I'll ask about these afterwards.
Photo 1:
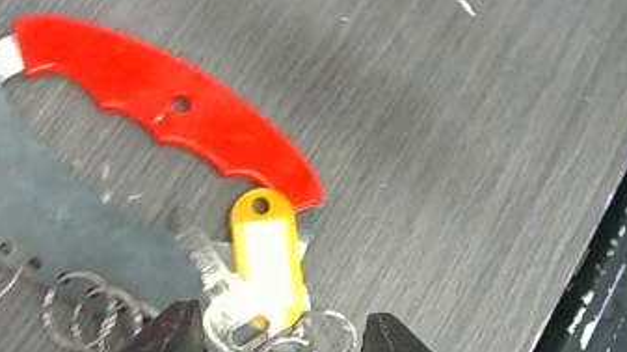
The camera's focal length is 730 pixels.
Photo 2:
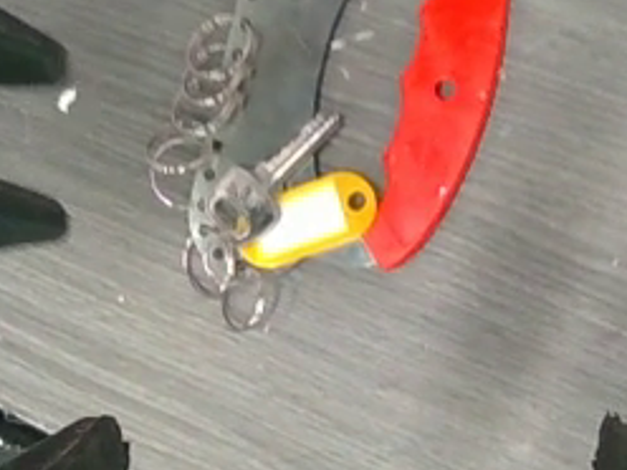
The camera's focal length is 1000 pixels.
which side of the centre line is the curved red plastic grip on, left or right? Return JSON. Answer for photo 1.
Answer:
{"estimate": "left"}
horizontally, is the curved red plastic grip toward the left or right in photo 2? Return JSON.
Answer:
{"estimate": "right"}
